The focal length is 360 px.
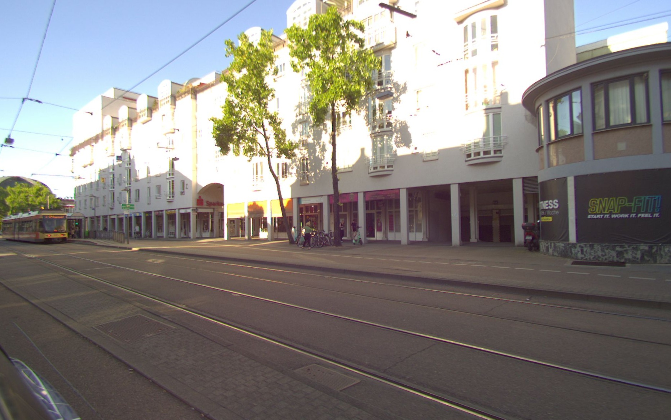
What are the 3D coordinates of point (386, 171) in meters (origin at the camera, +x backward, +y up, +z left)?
(-23.35, 2.40, -3.32)

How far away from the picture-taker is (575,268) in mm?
11891

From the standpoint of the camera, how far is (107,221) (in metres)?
65.6

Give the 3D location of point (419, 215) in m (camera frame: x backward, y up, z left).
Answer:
(-25.78, -0.38, -5.97)

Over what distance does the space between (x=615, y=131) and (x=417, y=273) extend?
27.4 feet

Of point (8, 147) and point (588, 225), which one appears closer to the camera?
point (588, 225)

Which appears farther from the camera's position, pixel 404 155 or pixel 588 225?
pixel 404 155

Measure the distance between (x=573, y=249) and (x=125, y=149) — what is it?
180ft

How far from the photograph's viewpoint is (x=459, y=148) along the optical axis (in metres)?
20.4

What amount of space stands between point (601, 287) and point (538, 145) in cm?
1186

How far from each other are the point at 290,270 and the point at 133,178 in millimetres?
47198

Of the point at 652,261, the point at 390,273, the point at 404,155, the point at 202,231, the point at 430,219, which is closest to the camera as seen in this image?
the point at 390,273

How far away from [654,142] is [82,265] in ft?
73.3

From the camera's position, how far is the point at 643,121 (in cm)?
1199

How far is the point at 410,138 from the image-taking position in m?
22.4

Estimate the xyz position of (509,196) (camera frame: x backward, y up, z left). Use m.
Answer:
(-25.78, 0.95, -12.31)

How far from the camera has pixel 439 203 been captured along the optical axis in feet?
86.1

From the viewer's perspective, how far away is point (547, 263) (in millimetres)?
13207

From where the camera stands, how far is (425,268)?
39.2 feet

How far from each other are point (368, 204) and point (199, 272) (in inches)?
681

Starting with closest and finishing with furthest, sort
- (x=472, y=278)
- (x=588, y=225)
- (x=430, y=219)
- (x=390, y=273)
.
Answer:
(x=472, y=278), (x=390, y=273), (x=588, y=225), (x=430, y=219)

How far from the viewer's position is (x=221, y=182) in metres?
37.0

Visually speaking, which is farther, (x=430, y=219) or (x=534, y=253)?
(x=430, y=219)
